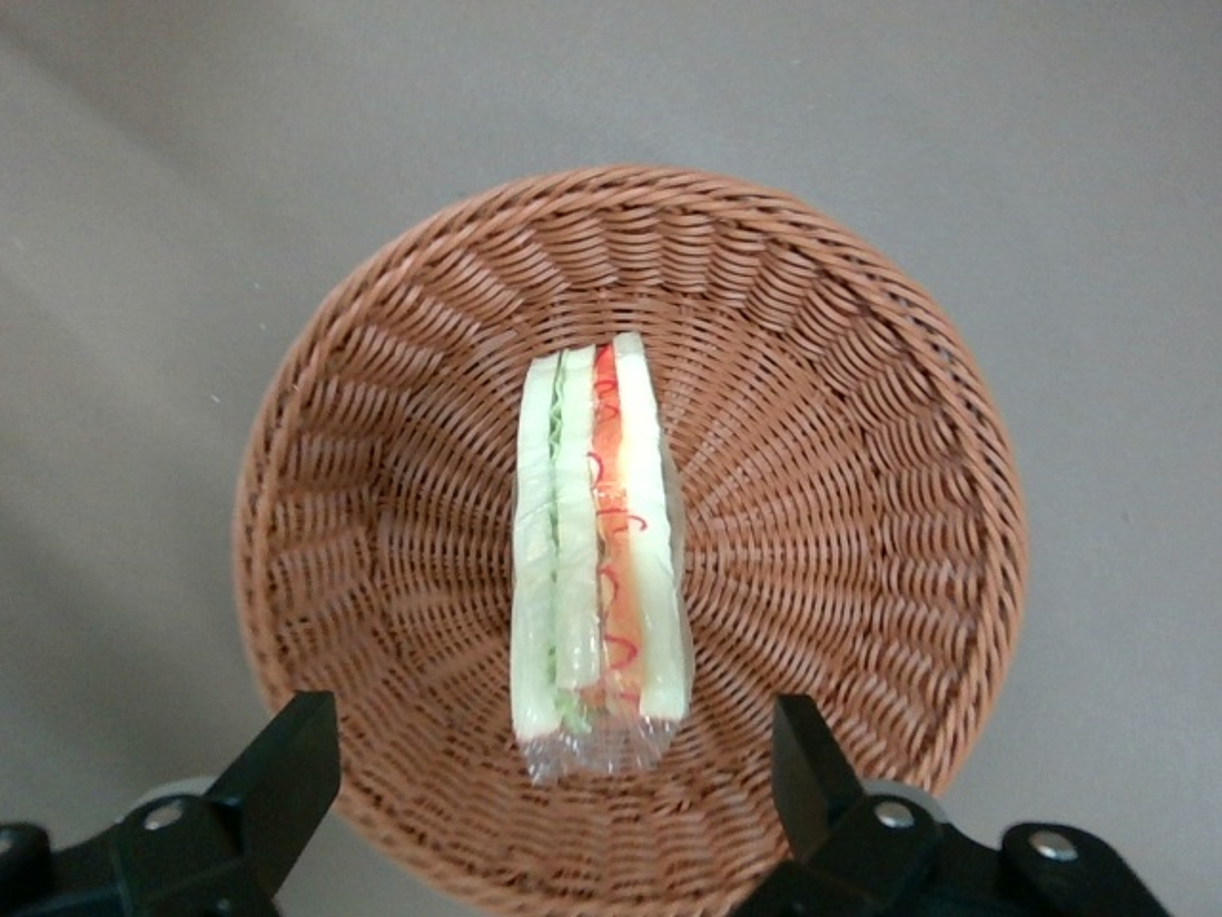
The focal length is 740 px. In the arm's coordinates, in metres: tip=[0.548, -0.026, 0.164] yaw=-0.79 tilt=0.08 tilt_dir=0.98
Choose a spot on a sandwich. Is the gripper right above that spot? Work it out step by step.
Sandwich: pixel (594, 554)
Spot straight below the gripper: (574, 643)
Gap right in the picture ~ 0.006 m
Gap up in the picture ~ 0.021 m
Picture right, in the arm's axes = (cos(yaw), sin(yaw)) = (cos(-0.79), sin(-0.79)) = (0.704, -0.710)
Picture up, in the arm's axes = (-sin(yaw), cos(yaw)) = (0.710, 0.704)
Move = gap right * picture right + gap up * picture up = 0.006 * (0.704, -0.710) + 0.021 * (0.710, 0.704) = (0.019, 0.011) m
Goal = tip + move = (0.548, -0.026) + (0.019, 0.011) = (0.567, -0.015) m
Distance to move = sqrt(0.019**2 + 0.011**2) = 0.022 m
Lined up (within 0.02 m)? 0.022 >= 0.02, so no
